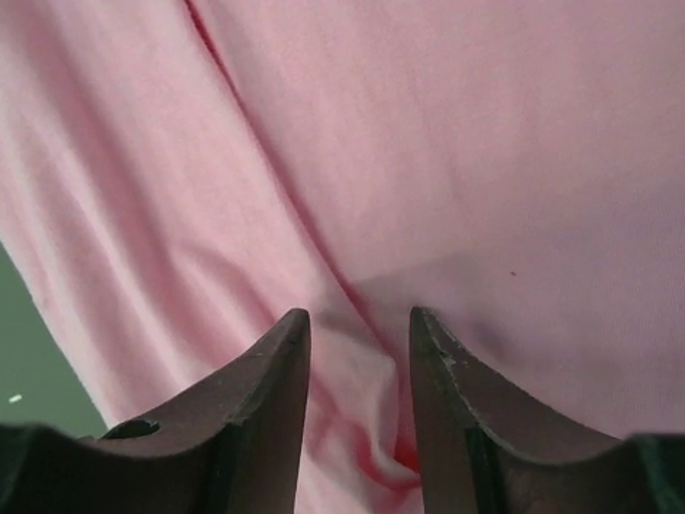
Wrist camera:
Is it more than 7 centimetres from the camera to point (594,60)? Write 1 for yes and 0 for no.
1
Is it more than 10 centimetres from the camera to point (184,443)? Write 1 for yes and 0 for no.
0
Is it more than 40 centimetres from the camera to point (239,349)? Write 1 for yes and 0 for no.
0
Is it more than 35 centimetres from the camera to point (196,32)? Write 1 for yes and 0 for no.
0
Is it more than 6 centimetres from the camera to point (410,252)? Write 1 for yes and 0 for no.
1
